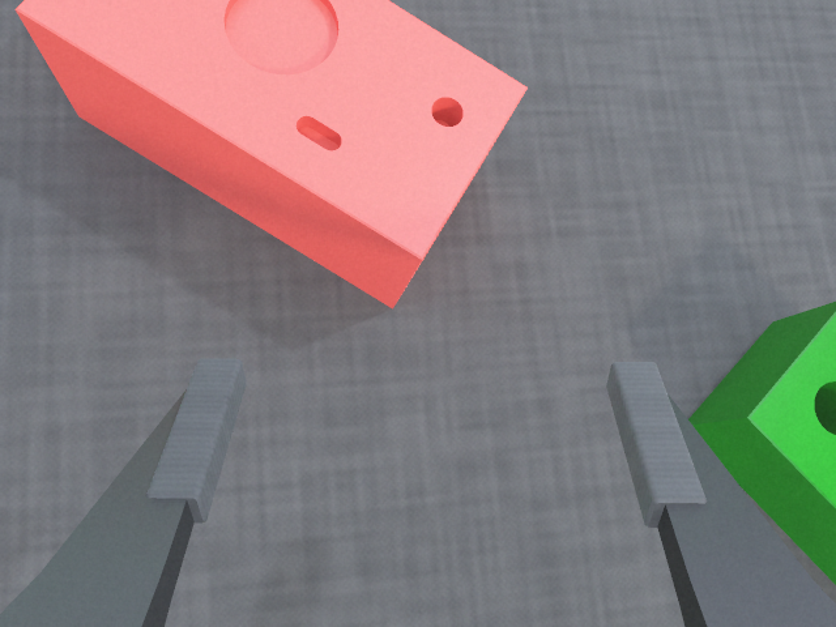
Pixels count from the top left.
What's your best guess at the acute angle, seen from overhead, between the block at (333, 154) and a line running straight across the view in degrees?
Around 30 deg.
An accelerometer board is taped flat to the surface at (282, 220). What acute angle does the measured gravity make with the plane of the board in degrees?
Around 0 deg.
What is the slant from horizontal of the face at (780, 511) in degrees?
Around 90 deg.
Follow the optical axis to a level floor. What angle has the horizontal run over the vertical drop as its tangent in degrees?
Around 16 deg.
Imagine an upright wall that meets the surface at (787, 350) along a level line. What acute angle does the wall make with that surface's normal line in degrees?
Around 90 deg.
